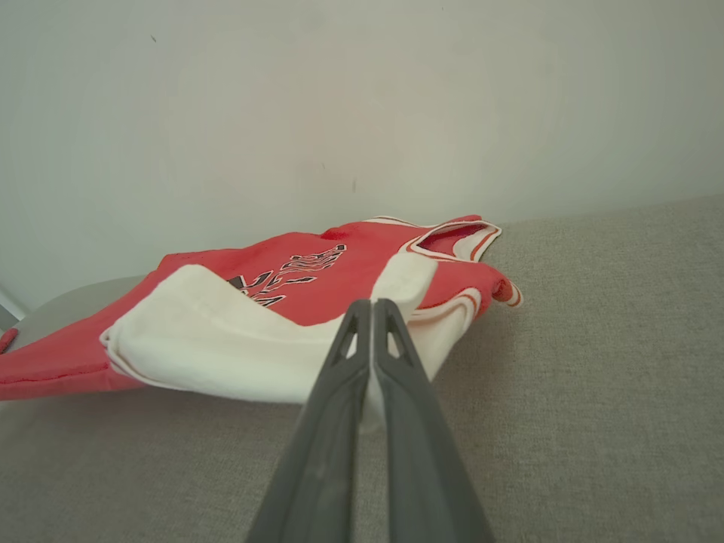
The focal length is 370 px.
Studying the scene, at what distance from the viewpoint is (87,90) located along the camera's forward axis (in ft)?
1.722

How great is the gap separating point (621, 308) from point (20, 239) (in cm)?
106.7

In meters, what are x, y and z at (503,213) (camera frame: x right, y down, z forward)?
(0.180, -0.074, 0.460)

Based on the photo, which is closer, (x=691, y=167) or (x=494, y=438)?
(x=494, y=438)

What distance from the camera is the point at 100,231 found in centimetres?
70.6

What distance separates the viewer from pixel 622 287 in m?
0.202

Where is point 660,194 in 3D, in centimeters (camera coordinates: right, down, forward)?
(33.6, -8.7, 39.1)

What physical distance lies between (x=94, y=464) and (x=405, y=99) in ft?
1.379

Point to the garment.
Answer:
(219, 340)

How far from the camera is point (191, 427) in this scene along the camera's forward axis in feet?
0.738

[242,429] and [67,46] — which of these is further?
[67,46]

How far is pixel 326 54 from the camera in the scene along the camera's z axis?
40.7cm

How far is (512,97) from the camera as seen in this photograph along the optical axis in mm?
379

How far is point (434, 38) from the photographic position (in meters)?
0.368

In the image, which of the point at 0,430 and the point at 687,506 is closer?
the point at 687,506

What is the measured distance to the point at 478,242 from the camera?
0.292 m

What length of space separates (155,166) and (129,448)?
0.470 metres

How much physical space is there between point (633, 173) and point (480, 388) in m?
0.359
